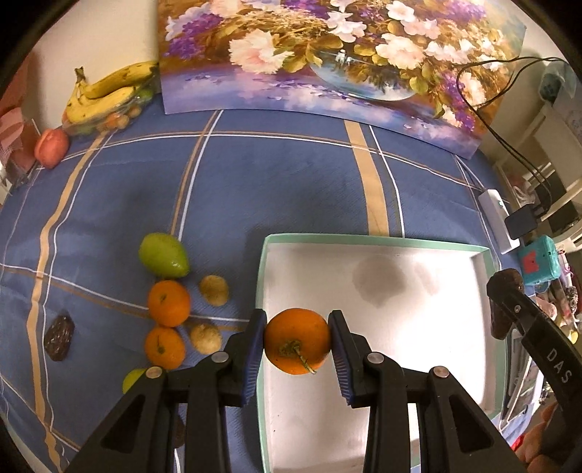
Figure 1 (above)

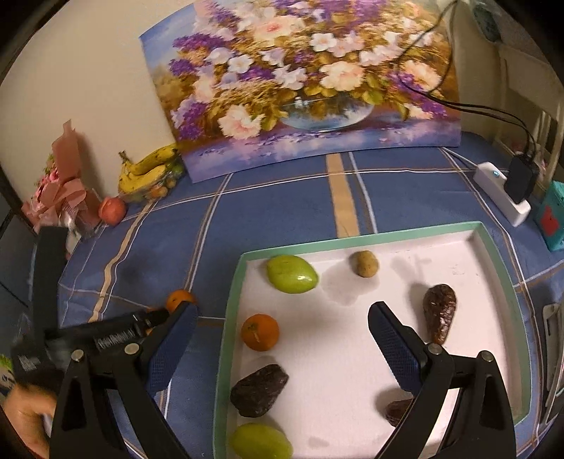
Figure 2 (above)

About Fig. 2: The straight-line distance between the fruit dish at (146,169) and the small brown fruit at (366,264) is 51 centimeters.
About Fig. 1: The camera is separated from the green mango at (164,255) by 16 centimeters.
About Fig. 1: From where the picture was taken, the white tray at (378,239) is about 20 centimeters away.
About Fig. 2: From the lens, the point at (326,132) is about 34 centimeters away.
